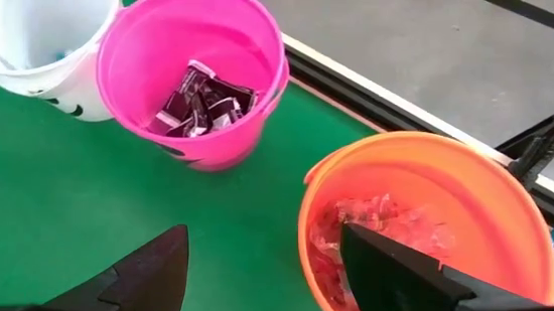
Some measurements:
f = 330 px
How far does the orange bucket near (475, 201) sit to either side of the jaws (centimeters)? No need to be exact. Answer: Maybe 16 cm to the right.
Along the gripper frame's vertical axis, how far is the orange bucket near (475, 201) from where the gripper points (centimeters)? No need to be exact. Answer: It's 4 cm down in the gripper's frame.
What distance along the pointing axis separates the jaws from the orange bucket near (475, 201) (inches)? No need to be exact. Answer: 5 in from the fingertips.
